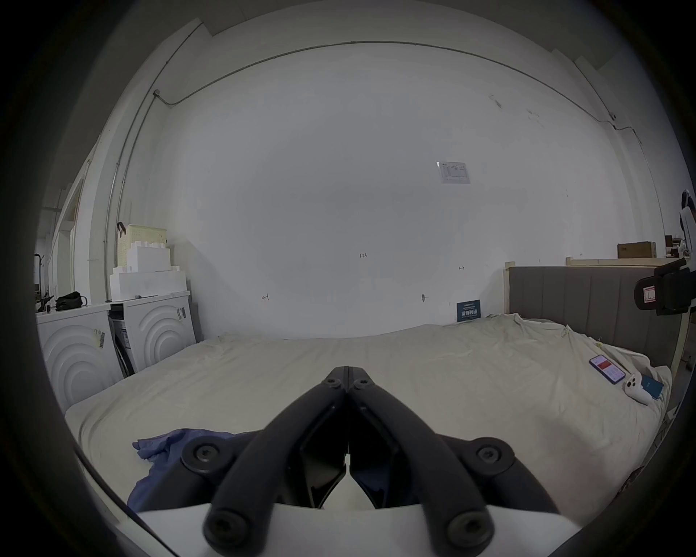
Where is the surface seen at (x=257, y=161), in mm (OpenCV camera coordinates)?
(-646, -836, 1212)

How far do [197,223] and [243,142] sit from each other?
2.362 ft

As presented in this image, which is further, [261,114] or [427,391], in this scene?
[261,114]

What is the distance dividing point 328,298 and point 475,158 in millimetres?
1403

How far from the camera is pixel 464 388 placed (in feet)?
1.570

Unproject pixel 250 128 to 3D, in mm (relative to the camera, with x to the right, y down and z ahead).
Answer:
(-766, -1173, 1205)

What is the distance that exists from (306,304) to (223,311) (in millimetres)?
638

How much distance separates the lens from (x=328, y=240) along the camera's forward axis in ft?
3.938

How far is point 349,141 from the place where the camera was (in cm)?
116.3

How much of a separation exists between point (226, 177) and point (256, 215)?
1.487ft

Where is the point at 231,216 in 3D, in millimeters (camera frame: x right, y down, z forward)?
(-817, -437, 1242)

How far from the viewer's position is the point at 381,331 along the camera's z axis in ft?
3.918

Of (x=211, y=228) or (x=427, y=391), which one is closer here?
(x=427, y=391)

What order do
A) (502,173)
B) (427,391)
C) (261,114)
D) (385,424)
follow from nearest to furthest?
(385,424)
(427,391)
(502,173)
(261,114)

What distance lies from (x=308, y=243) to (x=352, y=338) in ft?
2.015

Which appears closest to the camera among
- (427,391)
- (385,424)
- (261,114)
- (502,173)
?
(385,424)

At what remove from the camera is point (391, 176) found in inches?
45.58

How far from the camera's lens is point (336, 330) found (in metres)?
1.212

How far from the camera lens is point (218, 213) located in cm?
125.0

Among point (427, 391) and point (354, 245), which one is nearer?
point (427, 391)

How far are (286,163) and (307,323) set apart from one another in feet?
3.469

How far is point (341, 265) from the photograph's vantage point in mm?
1201

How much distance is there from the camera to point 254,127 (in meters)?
1.202
